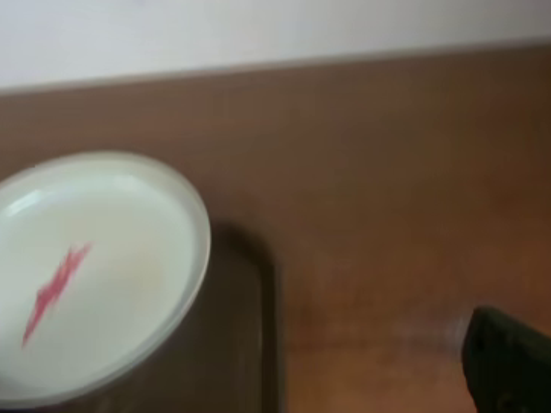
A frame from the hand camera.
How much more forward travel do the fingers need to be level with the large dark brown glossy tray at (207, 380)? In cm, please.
11.8
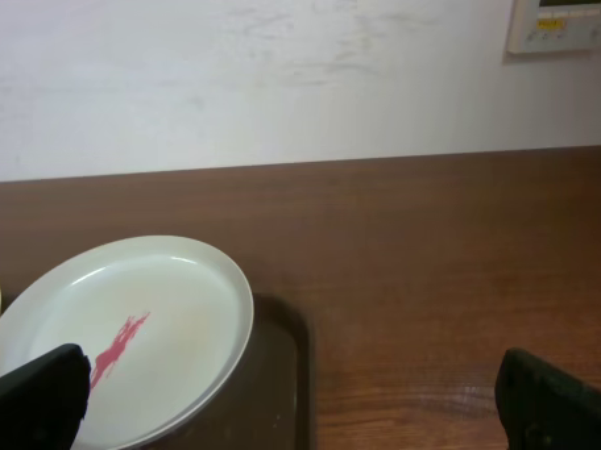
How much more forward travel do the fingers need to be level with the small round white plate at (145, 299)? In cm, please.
21.5
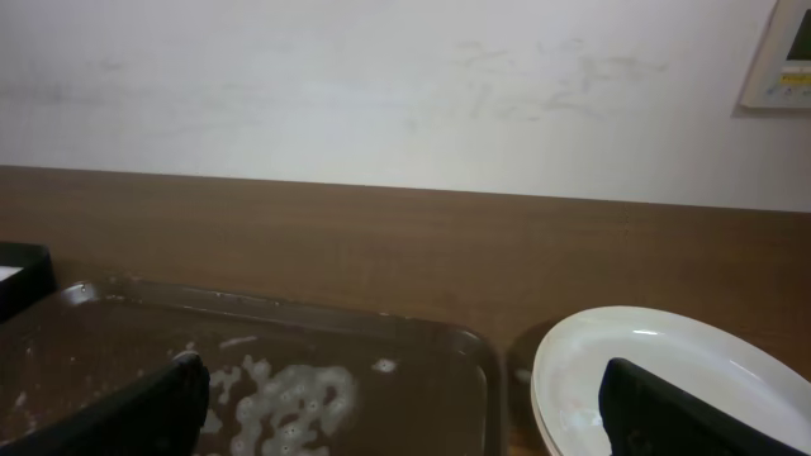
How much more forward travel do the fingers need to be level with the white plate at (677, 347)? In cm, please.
18.0
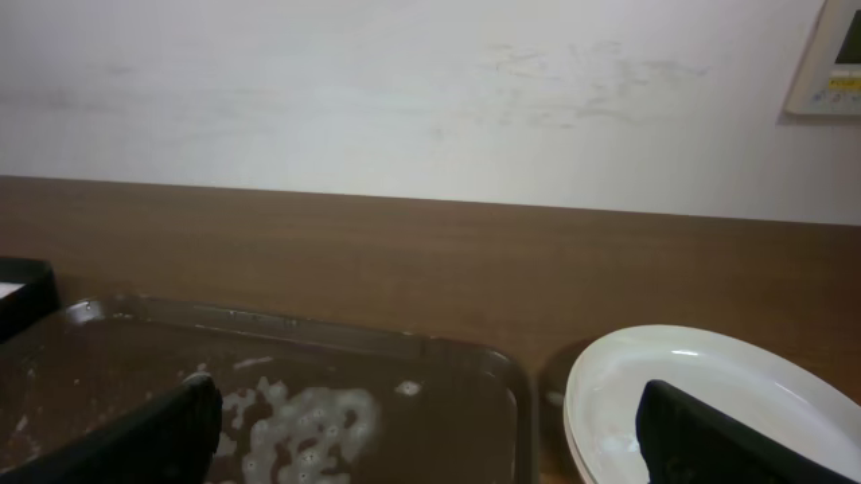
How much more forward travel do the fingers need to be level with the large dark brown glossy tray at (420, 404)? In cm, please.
16.1
